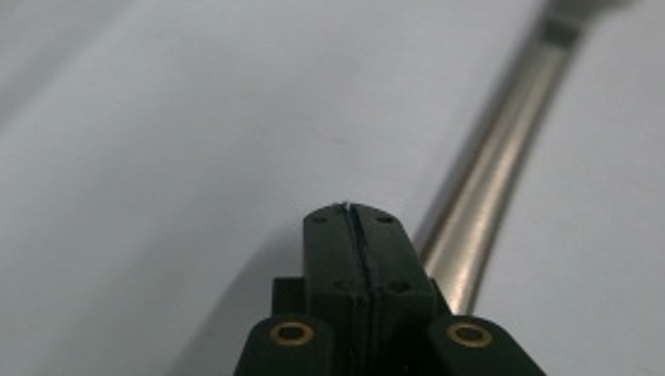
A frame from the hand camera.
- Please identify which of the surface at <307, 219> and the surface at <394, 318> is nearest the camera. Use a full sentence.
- Weighing the surface at <307, 219> against the surface at <394, 318> for camera distance, the nearer is the surface at <394, 318>.
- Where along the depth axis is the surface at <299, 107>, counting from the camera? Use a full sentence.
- The camera sees the surface at <299, 107> at a depth of 12.7 cm.
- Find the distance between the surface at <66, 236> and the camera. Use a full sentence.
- The range from the camera to the surface at <66, 236> is 11.0 cm.
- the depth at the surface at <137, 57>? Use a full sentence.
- The distance from the camera to the surface at <137, 57> is 13.0 cm.
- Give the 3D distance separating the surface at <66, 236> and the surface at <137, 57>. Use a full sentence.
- The direct distance between the surface at <66, 236> and the surface at <137, 57> works out to 4.8 cm.
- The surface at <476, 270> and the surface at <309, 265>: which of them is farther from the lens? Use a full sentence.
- Measured from the camera, the farther of the surface at <476, 270> and the surface at <309, 265> is the surface at <476, 270>.
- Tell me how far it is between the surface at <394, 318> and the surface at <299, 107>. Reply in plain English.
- Straight-line distance, the surface at <394, 318> to the surface at <299, 107>: 6.7 cm.
